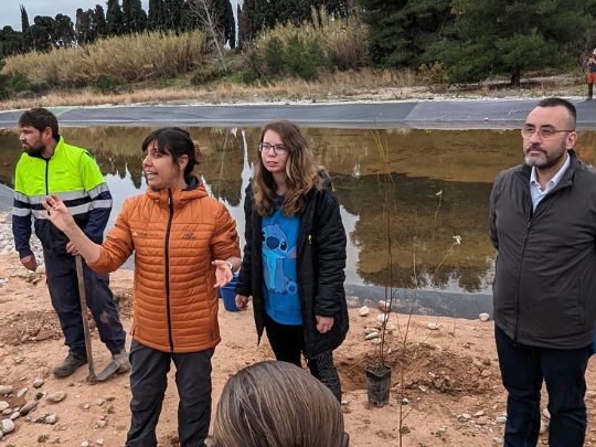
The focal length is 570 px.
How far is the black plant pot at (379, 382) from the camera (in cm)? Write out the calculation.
Edge pixels: (378, 362), (378, 407)
Real span: about 28.1 cm
Apparent span = 407 - 362 = 45 px
Depth = focal length * real span / apparent span = 570 * 28.1 / 45 = 355.9 cm
